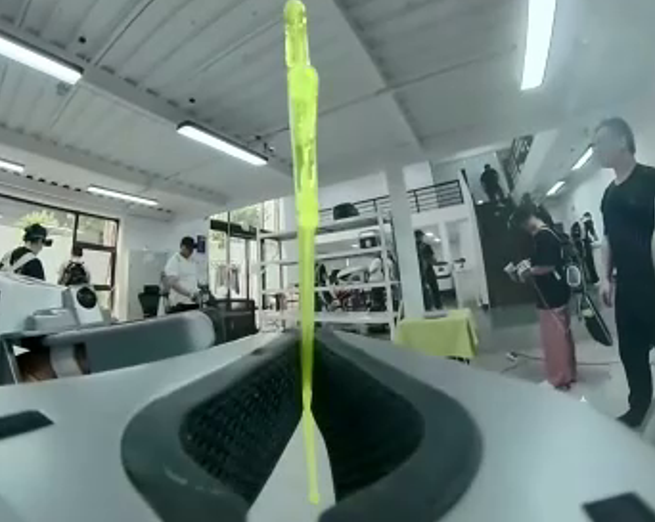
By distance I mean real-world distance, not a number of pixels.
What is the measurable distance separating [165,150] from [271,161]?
1.485m

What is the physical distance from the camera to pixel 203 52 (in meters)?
1.841

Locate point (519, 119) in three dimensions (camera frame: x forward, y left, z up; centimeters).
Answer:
(313.2, -259.1, 171.8)

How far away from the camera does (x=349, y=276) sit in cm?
401.0

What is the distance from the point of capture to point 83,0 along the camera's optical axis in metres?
1.066

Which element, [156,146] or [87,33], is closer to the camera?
[87,33]

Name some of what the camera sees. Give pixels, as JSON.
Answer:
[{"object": "stick", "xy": [299, 157]}]

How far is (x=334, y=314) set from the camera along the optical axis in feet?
14.432

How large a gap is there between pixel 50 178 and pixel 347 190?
5.401 m

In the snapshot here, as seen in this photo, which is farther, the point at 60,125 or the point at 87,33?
the point at 60,125

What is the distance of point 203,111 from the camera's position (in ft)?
8.694

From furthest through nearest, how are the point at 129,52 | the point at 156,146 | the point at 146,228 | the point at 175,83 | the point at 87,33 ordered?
1. the point at 146,228
2. the point at 156,146
3. the point at 175,83
4. the point at 129,52
5. the point at 87,33

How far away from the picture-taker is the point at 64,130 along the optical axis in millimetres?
2521

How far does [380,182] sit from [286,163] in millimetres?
1874

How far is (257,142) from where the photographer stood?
134.19 inches

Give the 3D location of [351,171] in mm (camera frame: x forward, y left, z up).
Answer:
(4270, -381, 1363)

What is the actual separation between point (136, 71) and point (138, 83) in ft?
0.563

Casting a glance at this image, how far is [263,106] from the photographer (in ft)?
8.783
